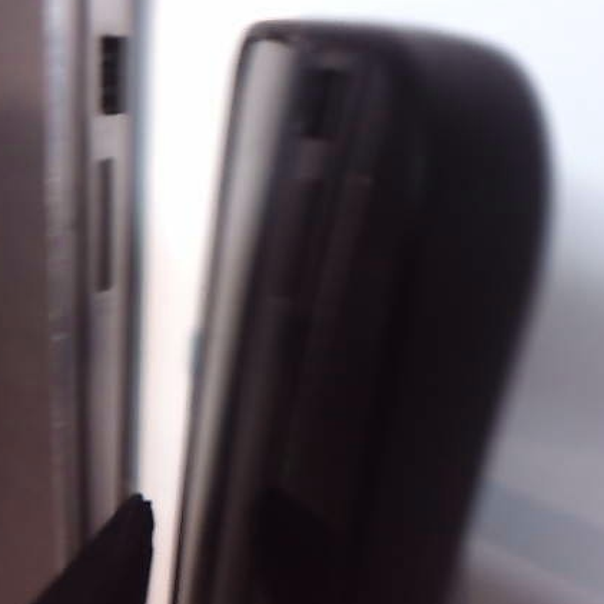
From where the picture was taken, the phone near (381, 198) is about 9.2 cm away.
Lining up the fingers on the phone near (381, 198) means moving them 1.9 cm right and 4.2 cm up.
